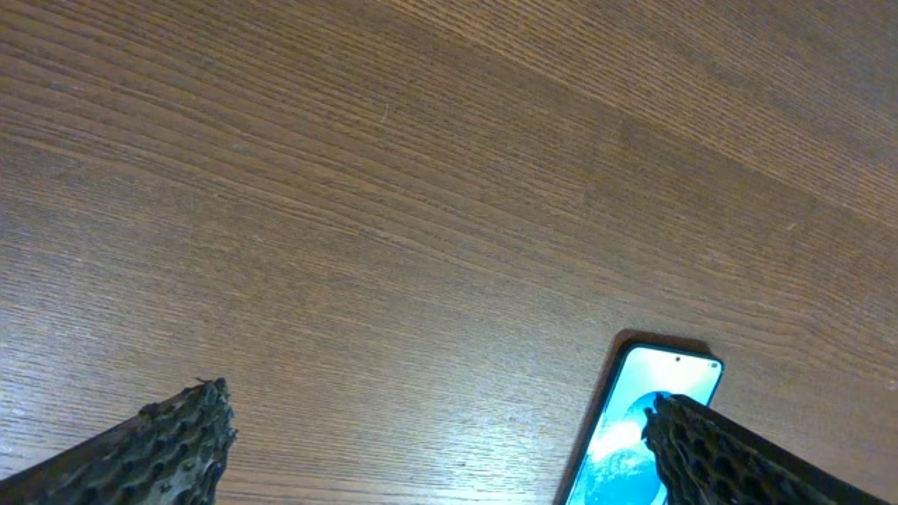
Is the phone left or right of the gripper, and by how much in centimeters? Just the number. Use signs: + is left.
-11.0
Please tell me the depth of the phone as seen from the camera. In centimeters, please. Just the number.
30.0
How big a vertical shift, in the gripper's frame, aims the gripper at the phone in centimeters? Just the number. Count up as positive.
-19.2
